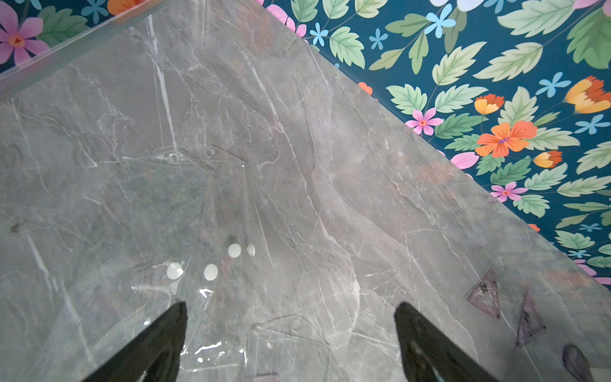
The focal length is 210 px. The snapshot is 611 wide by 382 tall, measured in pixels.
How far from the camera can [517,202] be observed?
18.66 inches

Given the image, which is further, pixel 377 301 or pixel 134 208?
pixel 377 301

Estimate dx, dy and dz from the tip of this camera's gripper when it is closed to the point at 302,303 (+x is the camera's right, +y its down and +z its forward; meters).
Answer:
(0.007, 0.059, 0.128)

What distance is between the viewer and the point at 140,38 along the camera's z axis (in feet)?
0.83

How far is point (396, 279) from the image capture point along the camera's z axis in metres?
0.28

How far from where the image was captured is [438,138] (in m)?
0.44

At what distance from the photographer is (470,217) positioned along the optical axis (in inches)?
15.54

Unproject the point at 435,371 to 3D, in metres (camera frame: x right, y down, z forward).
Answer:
(0.047, 0.056, 0.071)

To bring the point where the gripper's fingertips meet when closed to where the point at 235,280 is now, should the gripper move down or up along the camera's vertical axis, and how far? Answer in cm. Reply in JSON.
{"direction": "down", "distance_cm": 2.9}

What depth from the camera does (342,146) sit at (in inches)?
12.80

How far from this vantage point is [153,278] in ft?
0.60

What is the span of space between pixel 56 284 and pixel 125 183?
3.34 inches

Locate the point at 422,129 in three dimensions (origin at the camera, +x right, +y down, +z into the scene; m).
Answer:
(0.263, -0.121, 0.441)

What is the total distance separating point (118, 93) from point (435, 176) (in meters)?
0.48

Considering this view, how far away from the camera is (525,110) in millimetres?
351

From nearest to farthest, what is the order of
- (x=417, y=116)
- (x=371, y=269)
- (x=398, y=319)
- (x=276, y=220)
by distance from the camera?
(x=398, y=319)
(x=276, y=220)
(x=371, y=269)
(x=417, y=116)

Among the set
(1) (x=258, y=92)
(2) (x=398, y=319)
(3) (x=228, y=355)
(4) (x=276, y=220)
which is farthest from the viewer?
(1) (x=258, y=92)

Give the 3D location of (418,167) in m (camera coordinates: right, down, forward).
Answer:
(0.220, -0.040, 0.382)

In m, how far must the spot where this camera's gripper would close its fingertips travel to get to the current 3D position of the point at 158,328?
0.05

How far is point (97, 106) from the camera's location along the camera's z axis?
0.21 m

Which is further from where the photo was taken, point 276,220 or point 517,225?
point 517,225

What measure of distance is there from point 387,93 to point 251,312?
424 millimetres

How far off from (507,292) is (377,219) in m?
0.28

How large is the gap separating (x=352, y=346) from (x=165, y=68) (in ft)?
1.20

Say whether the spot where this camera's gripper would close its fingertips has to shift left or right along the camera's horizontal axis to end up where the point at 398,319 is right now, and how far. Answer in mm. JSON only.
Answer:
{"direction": "right", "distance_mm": 45}

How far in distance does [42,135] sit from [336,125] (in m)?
0.33

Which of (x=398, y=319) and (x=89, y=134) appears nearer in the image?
(x=398, y=319)
